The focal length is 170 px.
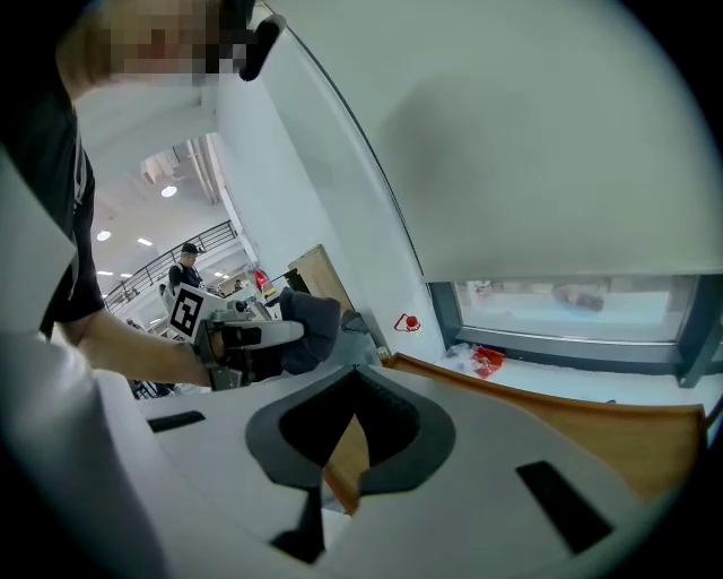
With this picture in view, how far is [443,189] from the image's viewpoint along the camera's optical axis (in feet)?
1.17

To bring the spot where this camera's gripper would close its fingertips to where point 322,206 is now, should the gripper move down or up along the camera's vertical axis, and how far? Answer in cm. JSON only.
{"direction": "up", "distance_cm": 24.0}

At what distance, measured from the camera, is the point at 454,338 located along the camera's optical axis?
0.65 m

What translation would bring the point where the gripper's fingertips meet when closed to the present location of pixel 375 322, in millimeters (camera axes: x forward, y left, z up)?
(366, -53, -59)

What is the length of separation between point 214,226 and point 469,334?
7.20 metres

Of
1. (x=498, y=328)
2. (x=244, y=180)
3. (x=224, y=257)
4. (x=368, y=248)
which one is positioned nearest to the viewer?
(x=368, y=248)

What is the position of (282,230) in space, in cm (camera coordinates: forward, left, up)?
(74.7, 36.0, 25.1)

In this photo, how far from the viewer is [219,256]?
15.654ft

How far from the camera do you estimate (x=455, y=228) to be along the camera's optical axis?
1.258ft

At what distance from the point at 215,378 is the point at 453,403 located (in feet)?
0.85

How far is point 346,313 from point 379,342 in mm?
137

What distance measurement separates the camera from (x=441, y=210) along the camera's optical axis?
39.0 centimetres

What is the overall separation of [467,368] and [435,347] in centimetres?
14.3

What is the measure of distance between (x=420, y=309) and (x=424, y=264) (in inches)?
6.40

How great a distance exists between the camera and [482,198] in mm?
299

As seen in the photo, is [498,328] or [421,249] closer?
[421,249]

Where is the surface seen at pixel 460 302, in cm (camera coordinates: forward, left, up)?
(68.0, -44.2, -8.5)

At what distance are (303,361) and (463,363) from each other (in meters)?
0.62

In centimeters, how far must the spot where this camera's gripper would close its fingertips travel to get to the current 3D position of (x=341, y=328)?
30.8

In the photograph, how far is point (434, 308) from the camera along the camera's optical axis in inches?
23.87

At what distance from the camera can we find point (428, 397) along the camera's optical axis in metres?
0.07

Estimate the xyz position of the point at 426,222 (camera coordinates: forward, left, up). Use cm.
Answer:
(43.9, -18.6, 16.9)

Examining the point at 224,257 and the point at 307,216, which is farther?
the point at 224,257

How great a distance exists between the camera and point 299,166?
1.214 ft

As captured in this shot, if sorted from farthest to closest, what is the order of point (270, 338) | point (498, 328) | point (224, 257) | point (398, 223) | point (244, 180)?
point (224, 257) > point (244, 180) > point (498, 328) > point (398, 223) > point (270, 338)

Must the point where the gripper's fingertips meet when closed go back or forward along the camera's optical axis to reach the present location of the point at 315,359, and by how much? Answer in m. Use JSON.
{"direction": "forward", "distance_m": 0.091}
